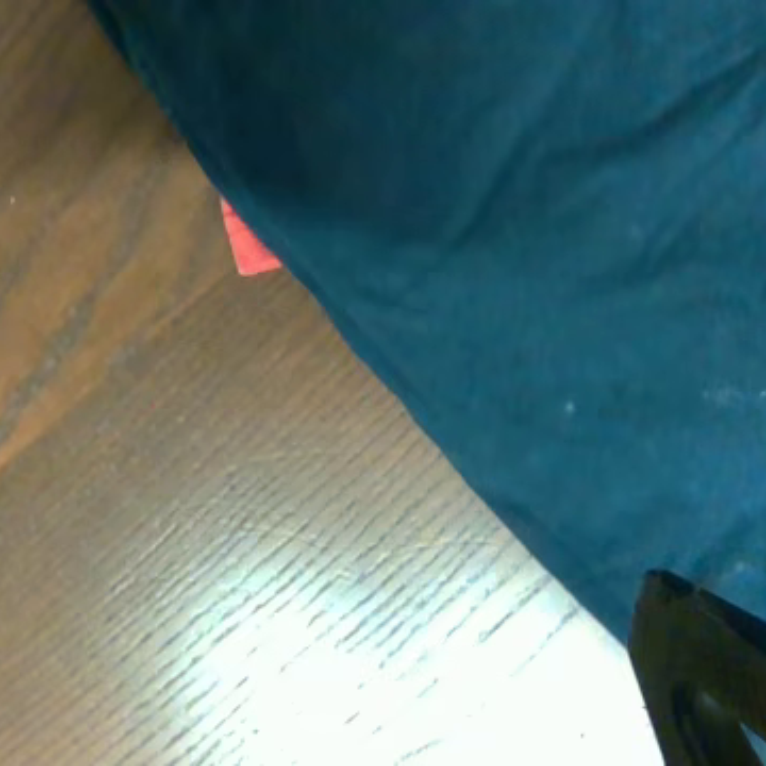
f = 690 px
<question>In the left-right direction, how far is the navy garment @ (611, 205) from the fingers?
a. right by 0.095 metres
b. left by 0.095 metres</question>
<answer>a.</answer>
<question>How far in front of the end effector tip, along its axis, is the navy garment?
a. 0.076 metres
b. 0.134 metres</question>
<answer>b.</answer>
